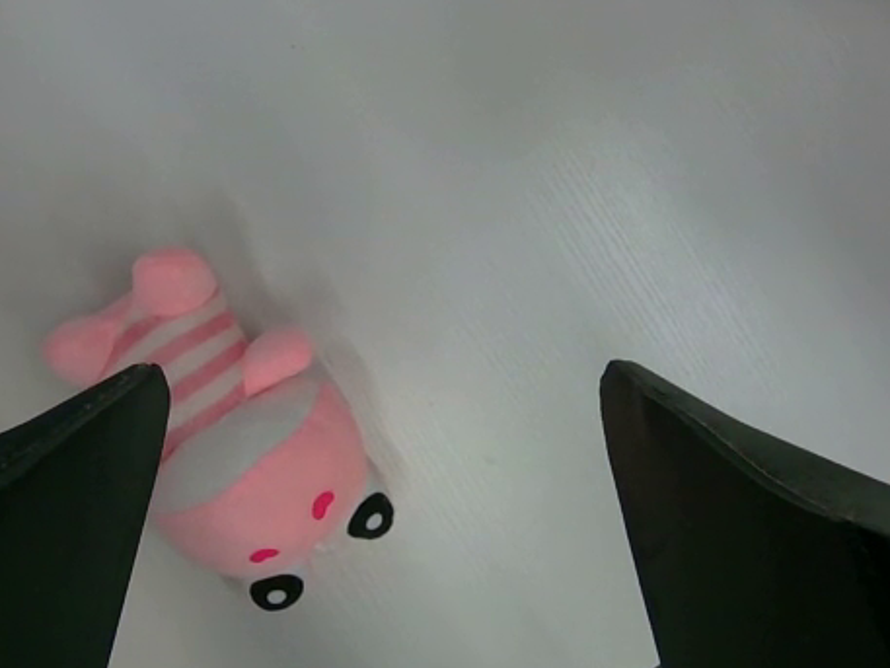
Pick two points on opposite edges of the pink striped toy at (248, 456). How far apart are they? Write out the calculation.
True span ≈ 16.9 cm
Opposite edges: (132, 282), (312, 551)
Apparent span = sqrt((312 - 132)^2 + (551 - 282)^2) = 324 px
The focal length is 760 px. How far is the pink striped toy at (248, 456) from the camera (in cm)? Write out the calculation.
Distance from the camera = focal length * true span / apparent span = 760 * 16.9 / 324 = 39.6 cm
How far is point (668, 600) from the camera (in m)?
0.114
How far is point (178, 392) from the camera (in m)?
0.392
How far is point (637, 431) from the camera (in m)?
0.128
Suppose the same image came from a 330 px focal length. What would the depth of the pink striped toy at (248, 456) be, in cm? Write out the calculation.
Distance from the camera = focal length * true span / apparent span = 330 * 16.9 / 324 = 17.2 cm
